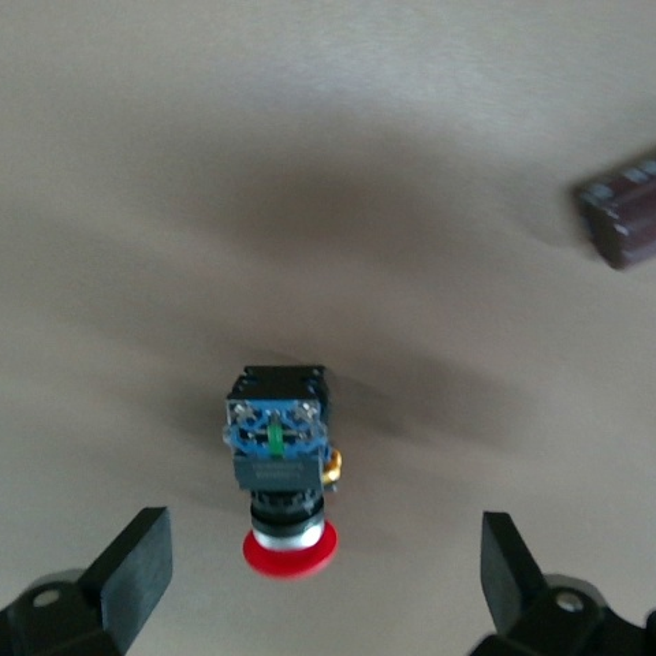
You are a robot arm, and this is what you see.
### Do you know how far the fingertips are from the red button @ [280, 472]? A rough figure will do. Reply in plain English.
The gap between the jaw tips and the red button @ [280, 472] is about 0.04m.

